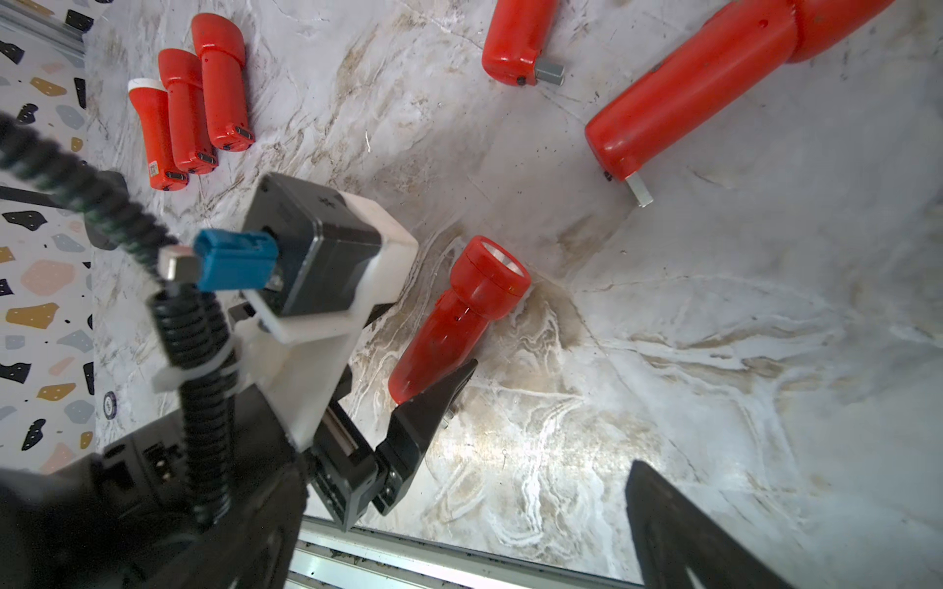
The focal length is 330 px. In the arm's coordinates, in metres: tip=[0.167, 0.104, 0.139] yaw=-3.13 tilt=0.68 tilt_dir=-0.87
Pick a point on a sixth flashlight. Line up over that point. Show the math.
Sixth flashlight: pixel (448, 327)
Where the gripper would land: (560, 386)
Gap right in the picture ≈ -0.063 m
Gap up in the picture ≈ 0.035 m
Picture right, in the arm's axes = (cos(yaw), sin(yaw)) = (cos(-3.13), sin(-3.13)) = (-1.000, -0.012)
Picture up, in the arm's axes = (-sin(yaw), cos(yaw)) = (0.012, -1.000)
Move = gap right × picture right + gap up × picture up = -0.063 × (-1.000, -0.012) + 0.035 × (0.012, -1.000) = (0.063, -0.034) m
Goal = tip + move = (0.167, 0.104) + (0.063, -0.034) = (0.230, 0.070) m
Distance to move = √(0.063² + (-0.034)²) = 0.072 m
Already lined up (within 0.02 m)? 0.072 ≥ 0.02, so no
